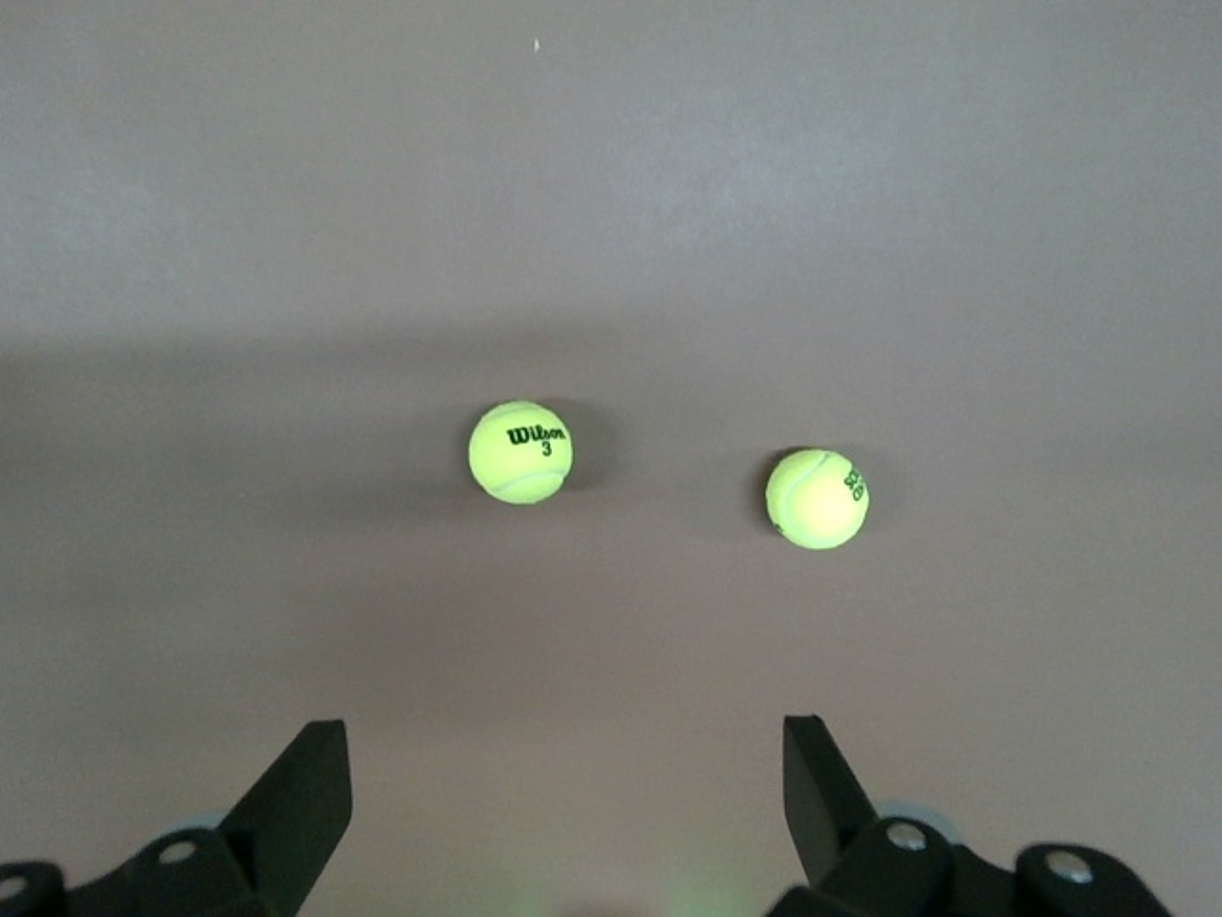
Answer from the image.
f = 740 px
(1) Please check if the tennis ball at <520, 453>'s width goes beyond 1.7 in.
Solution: Yes
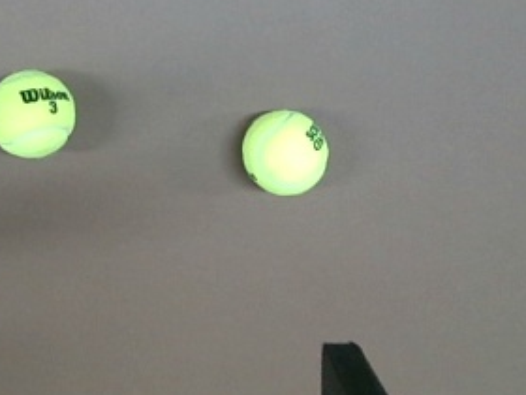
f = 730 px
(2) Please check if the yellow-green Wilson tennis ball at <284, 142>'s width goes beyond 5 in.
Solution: No
